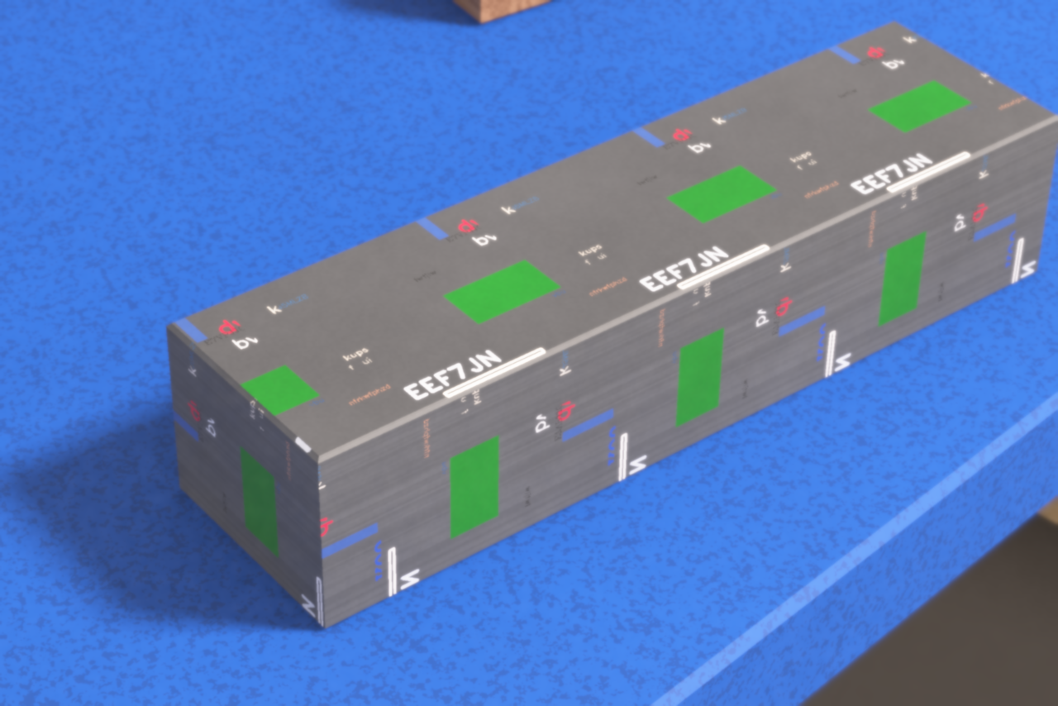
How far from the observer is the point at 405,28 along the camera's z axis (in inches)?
24.81

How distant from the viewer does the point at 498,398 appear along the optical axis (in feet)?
1.51

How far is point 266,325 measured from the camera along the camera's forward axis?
1.540 ft

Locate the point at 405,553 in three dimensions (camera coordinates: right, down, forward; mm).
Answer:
(-22, 36, 467)

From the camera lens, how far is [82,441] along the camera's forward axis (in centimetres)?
50.5

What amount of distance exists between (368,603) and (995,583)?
3.883ft

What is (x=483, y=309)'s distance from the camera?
1.555 ft

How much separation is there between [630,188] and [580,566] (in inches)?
3.01

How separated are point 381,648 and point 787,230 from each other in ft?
0.36

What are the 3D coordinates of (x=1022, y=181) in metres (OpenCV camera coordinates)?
(0.100, -0.035, 0.532)

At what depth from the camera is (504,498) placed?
47.7 centimetres

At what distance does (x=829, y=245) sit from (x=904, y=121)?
0.04 m

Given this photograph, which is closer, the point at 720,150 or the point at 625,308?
the point at 625,308

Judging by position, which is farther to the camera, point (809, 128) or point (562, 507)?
point (809, 128)

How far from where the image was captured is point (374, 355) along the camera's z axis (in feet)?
1.52

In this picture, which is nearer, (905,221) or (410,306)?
(410,306)

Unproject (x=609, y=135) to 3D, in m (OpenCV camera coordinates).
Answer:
(0.018, -0.049, 0.594)

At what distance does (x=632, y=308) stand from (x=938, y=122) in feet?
0.29

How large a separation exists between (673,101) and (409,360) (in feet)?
0.54

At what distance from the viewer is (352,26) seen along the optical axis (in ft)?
2.07

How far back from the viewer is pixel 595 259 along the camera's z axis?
487mm
